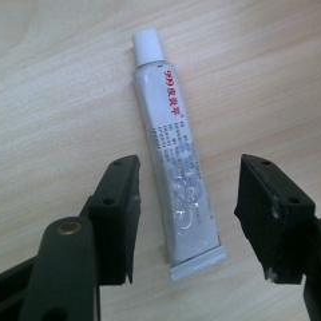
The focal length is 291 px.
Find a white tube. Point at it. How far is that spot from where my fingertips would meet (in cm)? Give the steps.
Where the fingertips would meet: at (187, 179), depth ~ 11.4 cm
White tube: at (175, 167), depth ~ 14.7 cm
Ahead = object depth - fingertip depth = 14.7 - 11.4 = 3.3 cm
Right of the fingertips ~ -0.3 cm
Down from the fingertips ~ -0.4 cm
Straight-line distance = sqrt(ahead**2 + right**2 + down**2) = sqrt(3.3**2 + (-0.3)**2 + (-0.4)**2) = 3.3 cm
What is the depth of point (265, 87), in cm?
16.6
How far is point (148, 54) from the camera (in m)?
0.14
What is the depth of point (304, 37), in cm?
16.6
